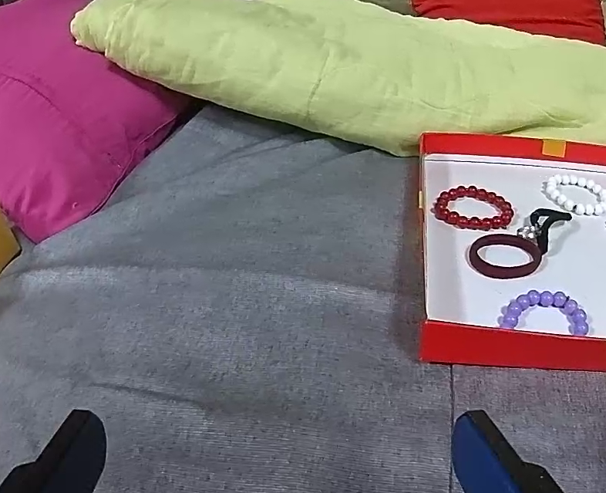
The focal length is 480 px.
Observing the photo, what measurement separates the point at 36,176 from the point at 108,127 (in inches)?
3.90

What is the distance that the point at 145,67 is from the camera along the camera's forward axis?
46.5 centimetres

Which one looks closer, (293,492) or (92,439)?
(92,439)

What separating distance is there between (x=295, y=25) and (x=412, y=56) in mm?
142

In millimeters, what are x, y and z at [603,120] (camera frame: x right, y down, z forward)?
(328, -143, 431)

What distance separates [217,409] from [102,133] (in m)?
0.353

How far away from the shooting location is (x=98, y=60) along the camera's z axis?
19.05 inches

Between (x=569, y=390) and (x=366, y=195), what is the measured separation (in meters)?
0.241

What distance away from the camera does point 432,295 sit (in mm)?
294

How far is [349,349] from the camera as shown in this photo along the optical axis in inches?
10.69

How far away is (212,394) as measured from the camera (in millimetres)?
248

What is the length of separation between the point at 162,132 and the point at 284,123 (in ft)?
0.468

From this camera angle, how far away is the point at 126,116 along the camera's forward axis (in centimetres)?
48.8

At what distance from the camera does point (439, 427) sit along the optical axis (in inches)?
8.70

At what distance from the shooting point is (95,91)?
473 mm

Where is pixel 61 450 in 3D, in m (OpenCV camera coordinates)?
(-0.051, 0.042, 0.083)

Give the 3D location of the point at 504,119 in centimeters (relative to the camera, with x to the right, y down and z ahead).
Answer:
(20.5, -13.2, 44.1)

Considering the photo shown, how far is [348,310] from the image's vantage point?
0.298m

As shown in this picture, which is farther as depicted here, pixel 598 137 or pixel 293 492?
pixel 598 137

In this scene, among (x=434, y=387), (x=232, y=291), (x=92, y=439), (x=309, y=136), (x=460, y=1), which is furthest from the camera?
(x=460, y=1)

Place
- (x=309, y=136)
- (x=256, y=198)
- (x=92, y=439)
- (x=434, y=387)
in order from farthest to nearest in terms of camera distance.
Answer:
(x=309, y=136), (x=256, y=198), (x=434, y=387), (x=92, y=439)

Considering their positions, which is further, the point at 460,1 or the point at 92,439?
the point at 460,1

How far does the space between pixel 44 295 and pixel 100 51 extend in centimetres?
30.1
